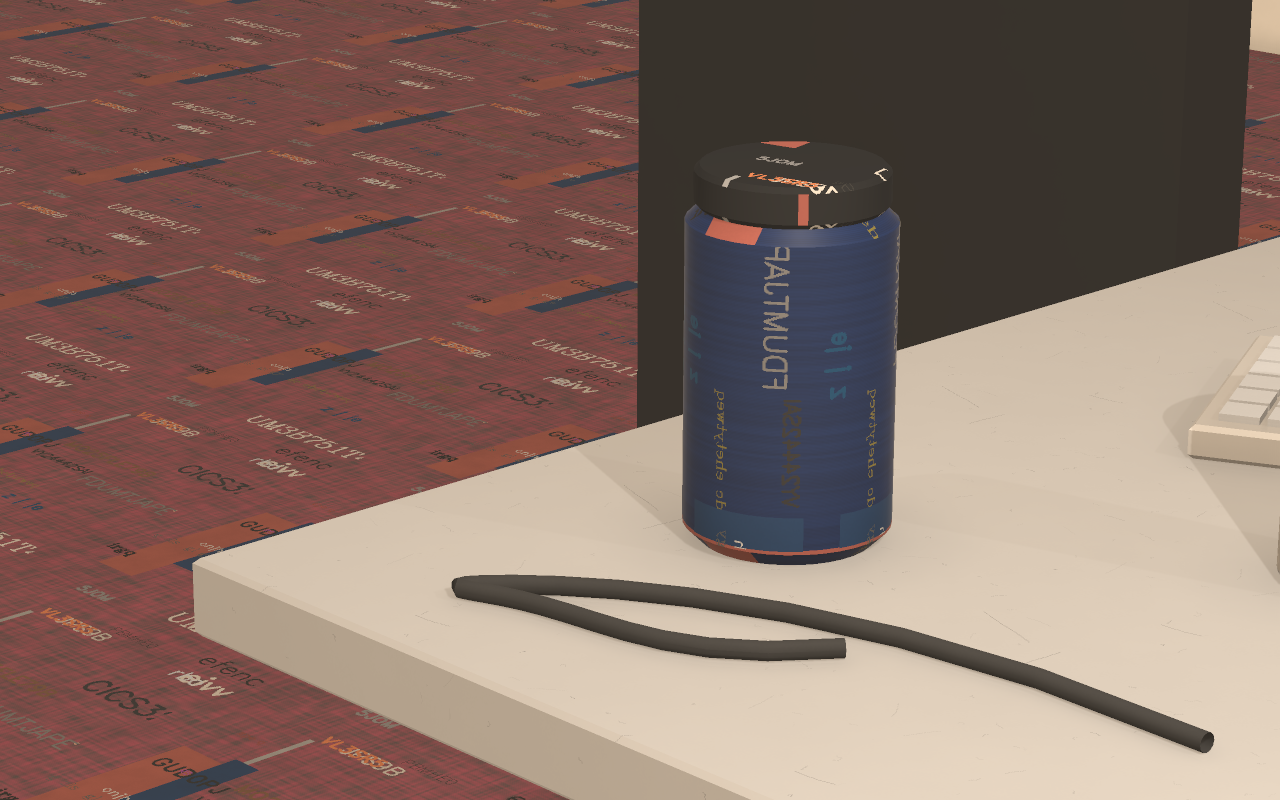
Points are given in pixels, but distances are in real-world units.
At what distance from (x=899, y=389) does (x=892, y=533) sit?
0.17 m

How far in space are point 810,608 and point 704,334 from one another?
109mm

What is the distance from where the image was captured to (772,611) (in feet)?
4.07

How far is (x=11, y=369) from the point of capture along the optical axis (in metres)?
3.82

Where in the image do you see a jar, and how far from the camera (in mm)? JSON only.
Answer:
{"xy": [790, 352], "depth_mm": 1264}

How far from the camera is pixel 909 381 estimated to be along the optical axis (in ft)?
4.92

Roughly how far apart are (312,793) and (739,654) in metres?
1.63

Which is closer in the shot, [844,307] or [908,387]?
[844,307]

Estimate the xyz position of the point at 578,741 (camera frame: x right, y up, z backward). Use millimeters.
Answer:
(-20, -109, -1162)

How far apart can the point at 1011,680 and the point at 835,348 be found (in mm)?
144

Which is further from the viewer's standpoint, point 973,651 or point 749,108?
point 749,108

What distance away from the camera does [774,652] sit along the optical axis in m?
1.21

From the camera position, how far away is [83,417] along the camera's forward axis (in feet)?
12.03

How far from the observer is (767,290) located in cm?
125.9

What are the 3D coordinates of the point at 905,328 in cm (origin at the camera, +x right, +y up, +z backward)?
(20.7, 5.6, -284.0)

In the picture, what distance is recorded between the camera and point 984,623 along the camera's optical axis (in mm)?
1242

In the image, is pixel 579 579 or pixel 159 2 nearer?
pixel 579 579

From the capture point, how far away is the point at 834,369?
1.27 meters
